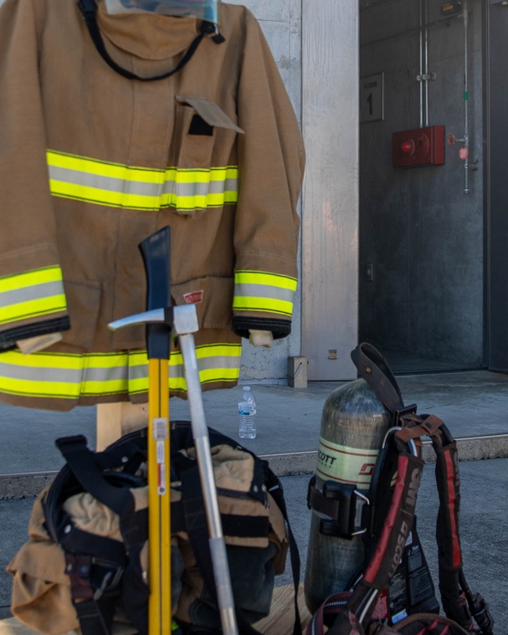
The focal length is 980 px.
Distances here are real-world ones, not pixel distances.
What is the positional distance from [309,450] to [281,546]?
236 centimetres

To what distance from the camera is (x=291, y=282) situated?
8.52 ft

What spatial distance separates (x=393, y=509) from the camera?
244 cm

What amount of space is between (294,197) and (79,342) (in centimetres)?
74

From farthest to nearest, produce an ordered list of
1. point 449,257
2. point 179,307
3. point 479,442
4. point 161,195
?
point 449,257 > point 479,442 > point 161,195 > point 179,307

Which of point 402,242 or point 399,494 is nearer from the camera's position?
point 399,494

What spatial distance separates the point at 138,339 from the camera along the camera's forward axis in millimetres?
2455

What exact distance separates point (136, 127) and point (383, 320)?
7544mm

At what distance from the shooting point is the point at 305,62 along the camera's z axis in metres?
7.20

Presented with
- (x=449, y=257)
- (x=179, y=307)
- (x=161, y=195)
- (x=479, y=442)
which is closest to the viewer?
(x=179, y=307)

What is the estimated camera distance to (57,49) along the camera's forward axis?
93.2 inches

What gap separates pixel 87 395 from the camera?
2446mm

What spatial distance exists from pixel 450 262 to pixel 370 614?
6692 millimetres

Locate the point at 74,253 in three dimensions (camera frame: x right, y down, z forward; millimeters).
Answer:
(-440, -158, 2395)

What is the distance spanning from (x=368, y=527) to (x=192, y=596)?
1.73 feet

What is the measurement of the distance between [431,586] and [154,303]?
1.21 metres

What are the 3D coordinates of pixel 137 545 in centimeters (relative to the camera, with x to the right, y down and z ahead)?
(-25, 49, 212)

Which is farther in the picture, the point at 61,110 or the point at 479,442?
the point at 479,442

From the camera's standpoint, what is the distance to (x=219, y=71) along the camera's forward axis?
8.57ft

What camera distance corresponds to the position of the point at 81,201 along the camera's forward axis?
240 centimetres

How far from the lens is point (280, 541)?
244cm

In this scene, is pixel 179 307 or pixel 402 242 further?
pixel 402 242

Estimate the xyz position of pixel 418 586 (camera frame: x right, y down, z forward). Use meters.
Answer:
(0.45, 0.74, 2.68)
